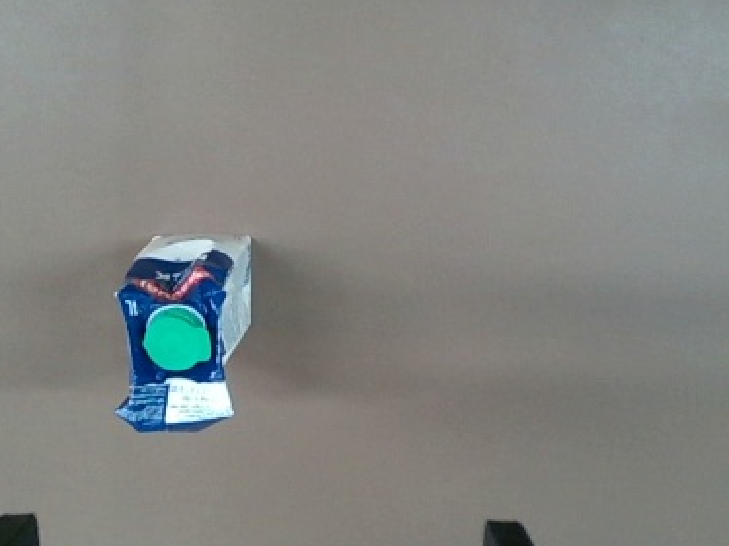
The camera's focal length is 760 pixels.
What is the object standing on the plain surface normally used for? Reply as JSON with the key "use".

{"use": "holding and pouring a drink such as milk"}

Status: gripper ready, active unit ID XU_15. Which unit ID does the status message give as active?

The active unit ID is XU_15.

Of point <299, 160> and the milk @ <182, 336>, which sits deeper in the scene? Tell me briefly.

That's point <299, 160>.

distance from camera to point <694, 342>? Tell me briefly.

The depth is 62.3 centimeters.

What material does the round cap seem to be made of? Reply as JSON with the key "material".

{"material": "plastic"}

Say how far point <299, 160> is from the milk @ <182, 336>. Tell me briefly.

My estimate is 21.1 centimeters.

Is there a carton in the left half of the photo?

Yes, there is.

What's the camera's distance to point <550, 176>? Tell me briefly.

The camera is 58.3 centimeters from point <550, 176>.

